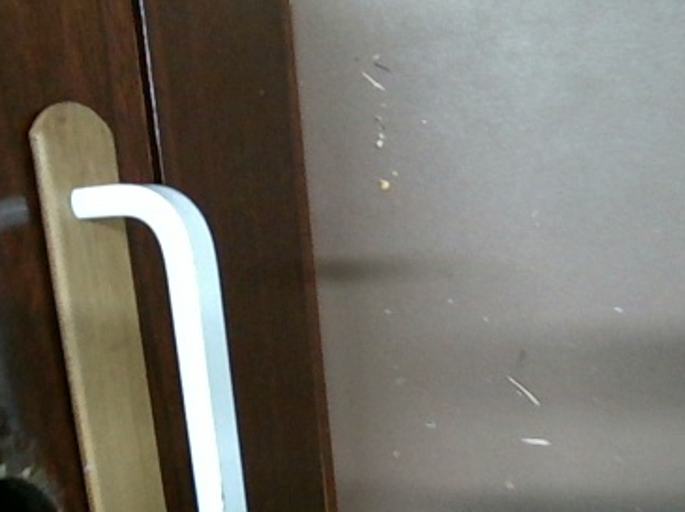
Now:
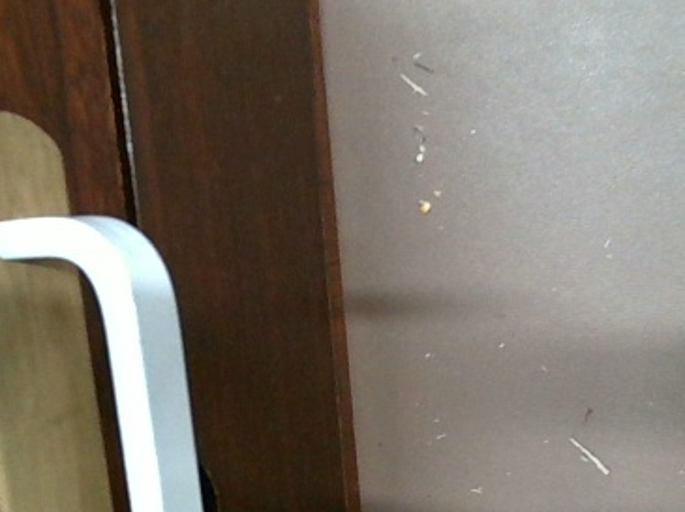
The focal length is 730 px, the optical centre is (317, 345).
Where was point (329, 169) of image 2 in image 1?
[301, 153]
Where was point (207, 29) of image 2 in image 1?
[209, 34]
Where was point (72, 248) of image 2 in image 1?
[141, 209]
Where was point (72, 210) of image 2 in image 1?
[122, 181]
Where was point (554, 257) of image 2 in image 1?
[492, 226]
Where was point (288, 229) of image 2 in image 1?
[271, 204]
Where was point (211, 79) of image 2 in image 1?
[212, 76]
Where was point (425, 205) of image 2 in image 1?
[384, 183]
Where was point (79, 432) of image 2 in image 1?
[130, 358]
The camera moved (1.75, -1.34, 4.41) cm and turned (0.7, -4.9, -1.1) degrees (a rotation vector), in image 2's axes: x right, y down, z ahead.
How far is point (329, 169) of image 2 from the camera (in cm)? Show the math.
Match in image 1: (301, 153)
Lens distortion: small
With the camera's turn undone = (301, 153) rotated by (-0.7, 4.9, 1.1) degrees = (367, 162)
Shift in x = 367 - 329 = 38 px
Pixels from centre = 367 - 317 = 50 px
Depth = (focal length * move right - pixels from centre * move ahead) / shift = (730 * 1.75 - 50 * 4.41) / 38 = (1277.5 - 220.5) / 38 = 1057 / 38 = 27.8 cm
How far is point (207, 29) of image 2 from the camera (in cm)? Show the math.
Match in image 1: (209, 34)
Lens distortion: small
With the camera's turn undone = (209, 34) rotated by (-0.7, 4.9, 1.1) degrees = (278, 46)
Shift in x = 278 - 207 = 71 px
Pixels from centre = 278 - 317 = -39 px
Depth = (focal length * move right - pixels from centre * move ahead) / shift = (730 * 1.75 - (-39) * 4.41) / 71 = (1277.5 - (-171.99)) / 71 = 1449.49 / 71 = 20.4 cm
